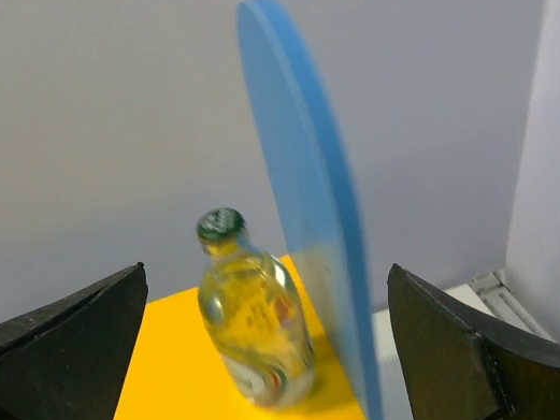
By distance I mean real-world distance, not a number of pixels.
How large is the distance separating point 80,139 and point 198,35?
0.547 feet

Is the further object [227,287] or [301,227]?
[301,227]

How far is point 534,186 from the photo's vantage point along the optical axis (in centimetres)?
58.4

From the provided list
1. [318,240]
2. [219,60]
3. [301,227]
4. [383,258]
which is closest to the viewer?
[318,240]

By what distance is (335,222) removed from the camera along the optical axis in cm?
18.8

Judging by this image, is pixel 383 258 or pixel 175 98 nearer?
pixel 175 98

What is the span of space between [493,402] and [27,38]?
46.3cm

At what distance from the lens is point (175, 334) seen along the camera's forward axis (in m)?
0.395

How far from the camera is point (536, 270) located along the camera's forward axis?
0.633 meters

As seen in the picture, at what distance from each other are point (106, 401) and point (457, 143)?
1.780ft

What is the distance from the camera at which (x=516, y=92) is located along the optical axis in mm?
535

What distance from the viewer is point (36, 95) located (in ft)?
1.379

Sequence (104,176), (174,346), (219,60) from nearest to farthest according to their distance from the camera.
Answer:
1. (174,346)
2. (219,60)
3. (104,176)

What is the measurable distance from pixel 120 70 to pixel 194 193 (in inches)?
6.31

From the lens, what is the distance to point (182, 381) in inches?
13.84

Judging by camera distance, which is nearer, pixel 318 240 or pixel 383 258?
pixel 318 240

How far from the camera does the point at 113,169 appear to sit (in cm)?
47.8

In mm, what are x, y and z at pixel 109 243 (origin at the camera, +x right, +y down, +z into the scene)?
(-215, 42, 528)

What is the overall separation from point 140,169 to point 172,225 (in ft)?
0.279

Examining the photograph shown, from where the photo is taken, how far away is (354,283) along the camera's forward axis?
20.3 cm

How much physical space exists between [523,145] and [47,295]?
67.5cm

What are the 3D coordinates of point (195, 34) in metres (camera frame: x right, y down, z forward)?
(-0.084, -0.174, 0.425)

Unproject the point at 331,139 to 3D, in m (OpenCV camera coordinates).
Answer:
(0.022, -0.030, 0.181)
